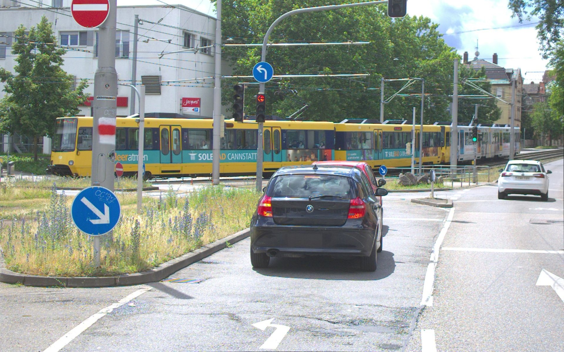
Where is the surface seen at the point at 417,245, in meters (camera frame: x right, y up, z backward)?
(2.44, -1.30, -17.94)

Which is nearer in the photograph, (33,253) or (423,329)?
(423,329)

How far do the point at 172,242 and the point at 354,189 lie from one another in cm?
280

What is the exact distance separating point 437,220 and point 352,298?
46.0 feet

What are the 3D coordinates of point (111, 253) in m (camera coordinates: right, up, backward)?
(-2.14, -1.02, -12.76)

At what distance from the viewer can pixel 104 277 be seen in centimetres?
1167

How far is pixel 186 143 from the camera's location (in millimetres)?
54476

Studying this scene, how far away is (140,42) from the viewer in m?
79.8

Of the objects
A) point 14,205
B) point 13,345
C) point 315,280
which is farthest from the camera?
point 14,205

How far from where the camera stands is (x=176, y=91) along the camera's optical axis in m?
78.8

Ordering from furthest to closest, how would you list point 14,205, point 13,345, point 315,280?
1. point 14,205
2. point 315,280
3. point 13,345

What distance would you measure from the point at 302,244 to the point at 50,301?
142 inches

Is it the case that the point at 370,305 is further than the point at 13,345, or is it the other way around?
the point at 370,305

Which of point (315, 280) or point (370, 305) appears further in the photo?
point (315, 280)

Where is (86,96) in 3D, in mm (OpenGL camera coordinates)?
(-13874, 5459, -72187)

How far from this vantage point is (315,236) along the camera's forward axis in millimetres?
12999

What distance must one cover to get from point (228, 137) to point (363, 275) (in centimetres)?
3672

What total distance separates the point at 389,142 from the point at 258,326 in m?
59.8

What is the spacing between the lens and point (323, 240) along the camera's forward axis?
13.0 m

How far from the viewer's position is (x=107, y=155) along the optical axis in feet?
168

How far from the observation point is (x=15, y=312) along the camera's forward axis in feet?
32.7

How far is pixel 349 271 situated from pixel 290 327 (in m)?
4.71

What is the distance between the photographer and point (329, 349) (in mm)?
8184
